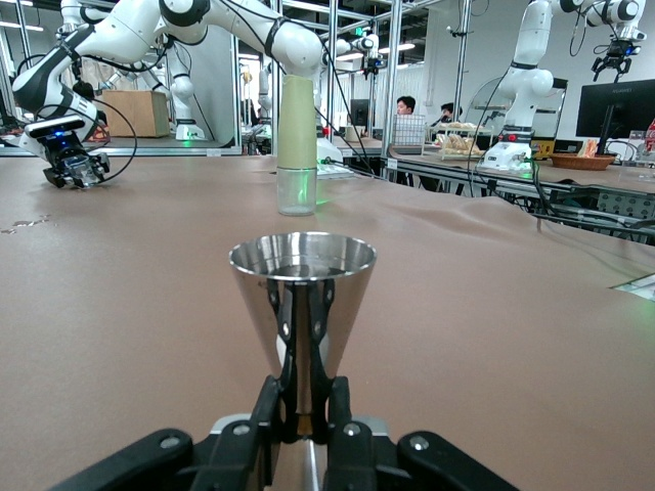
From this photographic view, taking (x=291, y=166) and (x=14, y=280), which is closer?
(x=14, y=280)

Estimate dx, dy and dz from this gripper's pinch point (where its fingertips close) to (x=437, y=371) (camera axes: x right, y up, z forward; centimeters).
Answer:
(8.5, -2.3, 11.1)

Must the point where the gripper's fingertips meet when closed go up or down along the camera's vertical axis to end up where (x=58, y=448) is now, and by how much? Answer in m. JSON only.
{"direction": "down", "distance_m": 0.039}

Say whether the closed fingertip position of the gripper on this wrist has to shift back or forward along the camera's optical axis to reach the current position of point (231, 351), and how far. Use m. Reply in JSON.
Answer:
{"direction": "forward", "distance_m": 0.126}

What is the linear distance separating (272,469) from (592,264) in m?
0.514

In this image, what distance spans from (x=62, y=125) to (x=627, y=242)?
3.607 ft

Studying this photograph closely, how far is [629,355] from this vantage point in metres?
0.302

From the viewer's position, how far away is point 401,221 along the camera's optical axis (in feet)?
2.269

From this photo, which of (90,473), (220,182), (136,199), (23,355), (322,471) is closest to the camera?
(90,473)

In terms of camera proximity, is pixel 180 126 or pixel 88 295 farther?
pixel 180 126

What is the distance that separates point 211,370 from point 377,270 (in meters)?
0.244

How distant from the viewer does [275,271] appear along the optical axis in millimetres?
153

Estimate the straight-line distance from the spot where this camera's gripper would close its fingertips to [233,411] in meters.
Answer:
0.087

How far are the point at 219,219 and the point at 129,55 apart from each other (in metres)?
0.658

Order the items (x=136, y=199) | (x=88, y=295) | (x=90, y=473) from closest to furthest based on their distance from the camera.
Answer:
(x=90, y=473) < (x=88, y=295) < (x=136, y=199)

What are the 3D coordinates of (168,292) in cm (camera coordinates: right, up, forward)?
(-15.9, -4.1, 38.6)

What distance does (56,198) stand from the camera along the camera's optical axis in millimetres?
795

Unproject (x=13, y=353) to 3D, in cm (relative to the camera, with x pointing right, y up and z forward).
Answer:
(-22.4, -7.3, 27.8)

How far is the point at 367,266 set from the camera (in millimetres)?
123

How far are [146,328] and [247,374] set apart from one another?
0.356ft

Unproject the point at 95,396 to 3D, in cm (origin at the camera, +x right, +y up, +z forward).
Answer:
(-14.2, -8.9, 23.8)

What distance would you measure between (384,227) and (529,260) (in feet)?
0.735

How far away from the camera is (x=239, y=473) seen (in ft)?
0.300

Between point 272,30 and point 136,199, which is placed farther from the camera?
point 272,30

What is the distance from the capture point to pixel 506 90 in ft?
5.634

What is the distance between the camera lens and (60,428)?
21.3 centimetres

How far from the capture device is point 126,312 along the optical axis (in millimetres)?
343
